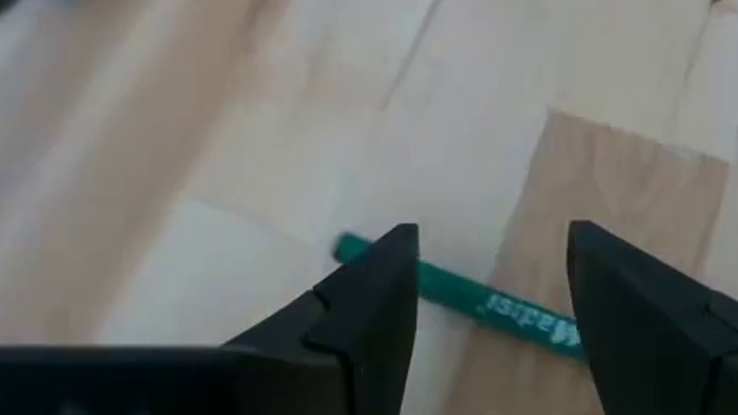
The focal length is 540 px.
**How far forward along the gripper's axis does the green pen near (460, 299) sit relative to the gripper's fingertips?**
I'd say 0.9 centimeters.

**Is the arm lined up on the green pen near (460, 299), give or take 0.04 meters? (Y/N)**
Y

